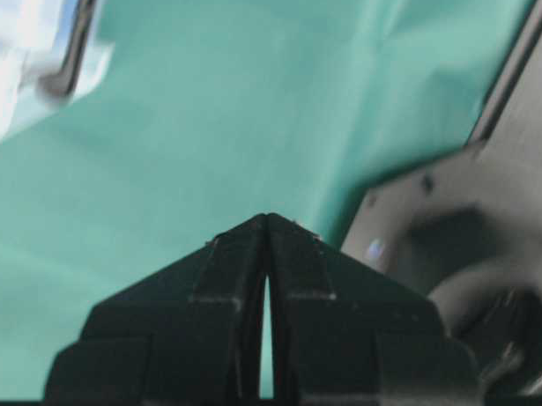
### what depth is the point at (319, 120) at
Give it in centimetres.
about 40.4 cm

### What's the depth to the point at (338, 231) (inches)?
about 17.0 in

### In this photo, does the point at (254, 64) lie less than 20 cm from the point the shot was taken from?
nope

